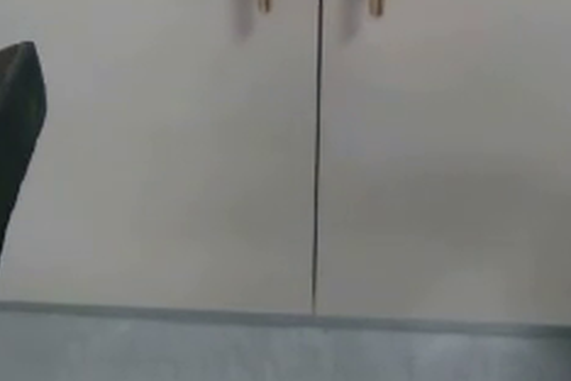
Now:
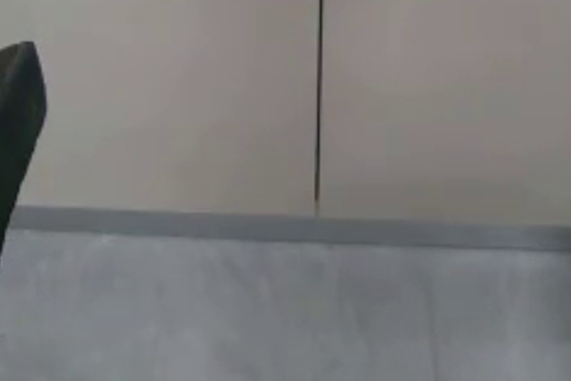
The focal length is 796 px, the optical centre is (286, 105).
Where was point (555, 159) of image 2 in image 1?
[516, 272]
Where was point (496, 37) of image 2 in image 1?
[463, 185]
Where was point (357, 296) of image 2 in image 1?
[348, 376]
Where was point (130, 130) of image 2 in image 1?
[153, 249]
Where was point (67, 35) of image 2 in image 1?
[101, 181]
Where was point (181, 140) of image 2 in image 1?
[197, 256]
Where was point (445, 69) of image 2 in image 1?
[421, 207]
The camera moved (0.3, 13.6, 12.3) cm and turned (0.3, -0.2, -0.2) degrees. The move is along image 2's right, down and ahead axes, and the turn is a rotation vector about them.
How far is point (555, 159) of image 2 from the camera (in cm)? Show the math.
In image 1: (516, 272)
Lens distortion: small
Corrected for the turn = (516, 272) rotated by (-0.3, 0.2, 0.2) degrees = (519, 277)
Shift in y = 277 − 159 = 118 px
Pixels from centre = 277 − 105 = 172 px
Depth = (focal length × move down − pixels from centre × move ahead) ÷ shift = (796 × 13.6 − 172 × 12.3) ÷ 118 = (10825.6 − 2115.6) ÷ 118 = 8710 ÷ 118 = 73.8 cm
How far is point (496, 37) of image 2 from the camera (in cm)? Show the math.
In image 1: (463, 185)
Lens distortion: small
Corrected for the turn = (463, 185) rotated by (-0.3, 0.2, 0.2) degrees = (466, 190)
Shift in y = 190 − 37 = 153 px
Pixels from centre = 190 − 105 = 85 px
Depth = (focal length × move down − pixels from centre × move ahead) ÷ shift = (796 × 13.6 − 85 × 12.3) ÷ 153 = (10825.6 − 1045.5) ÷ 153 = 9780.1 ÷ 153 = 63.9 cm
